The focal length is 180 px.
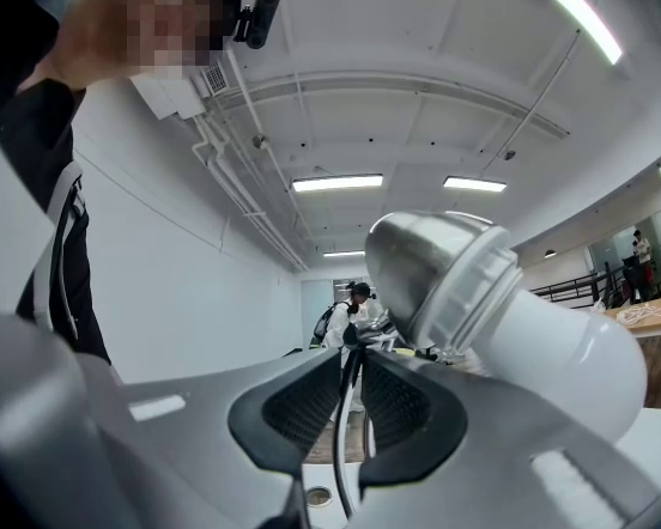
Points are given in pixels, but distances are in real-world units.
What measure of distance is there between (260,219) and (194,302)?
1.692 m

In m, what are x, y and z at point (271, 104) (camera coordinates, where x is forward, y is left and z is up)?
(1.765, 0.796, 1.965)

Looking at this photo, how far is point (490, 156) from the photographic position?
2191mm

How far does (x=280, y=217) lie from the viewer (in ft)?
14.252

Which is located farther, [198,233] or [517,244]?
[517,244]

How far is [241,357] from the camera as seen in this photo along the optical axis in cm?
279.3

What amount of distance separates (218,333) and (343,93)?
11.683 ft

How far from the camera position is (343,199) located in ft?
12.933

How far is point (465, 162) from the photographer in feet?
8.168

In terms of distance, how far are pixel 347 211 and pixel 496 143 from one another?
11.439ft

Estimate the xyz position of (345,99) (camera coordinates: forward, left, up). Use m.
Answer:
(1.734, -0.123, 2.020)

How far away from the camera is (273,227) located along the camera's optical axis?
324.5cm

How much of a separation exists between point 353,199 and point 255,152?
226.1 centimetres

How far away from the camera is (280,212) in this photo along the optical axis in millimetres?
4027

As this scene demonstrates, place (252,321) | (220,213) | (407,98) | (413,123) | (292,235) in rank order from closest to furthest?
(407,98) → (413,123) → (220,213) → (252,321) → (292,235)

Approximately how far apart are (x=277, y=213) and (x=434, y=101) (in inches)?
145.44

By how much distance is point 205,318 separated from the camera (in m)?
2.155

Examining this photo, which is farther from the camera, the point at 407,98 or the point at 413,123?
the point at 413,123

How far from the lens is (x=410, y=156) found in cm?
258.5

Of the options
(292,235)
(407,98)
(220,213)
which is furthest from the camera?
(292,235)

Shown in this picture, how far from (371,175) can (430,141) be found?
1.331 m

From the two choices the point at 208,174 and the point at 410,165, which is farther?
the point at 410,165

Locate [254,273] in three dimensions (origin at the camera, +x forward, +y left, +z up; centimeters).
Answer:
(363.7, 157.6, -18.7)
